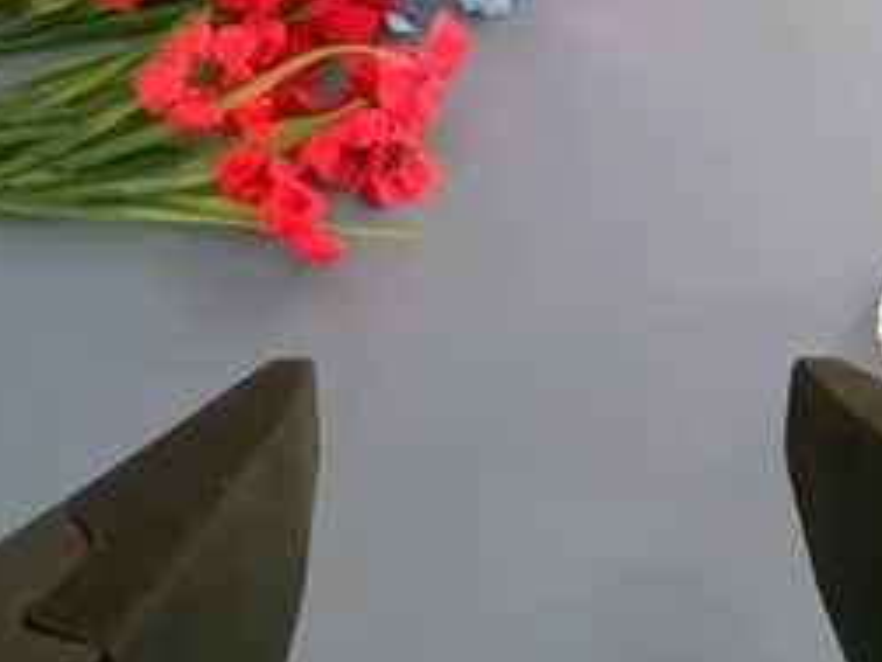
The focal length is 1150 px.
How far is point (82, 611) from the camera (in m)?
0.061
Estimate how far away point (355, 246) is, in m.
0.368
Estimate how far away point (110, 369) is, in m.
0.335
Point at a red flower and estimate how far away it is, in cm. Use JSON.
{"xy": [194, 71], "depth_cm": 35.0}
